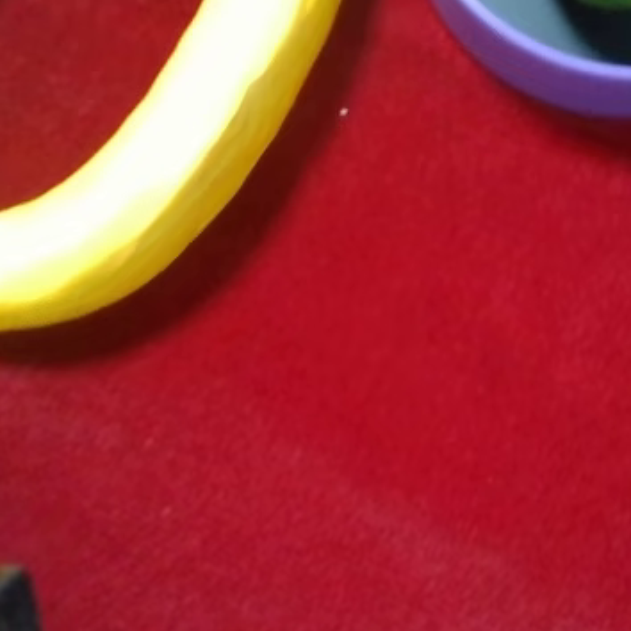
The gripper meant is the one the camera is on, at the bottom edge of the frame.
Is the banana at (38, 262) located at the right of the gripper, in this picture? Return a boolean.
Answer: False
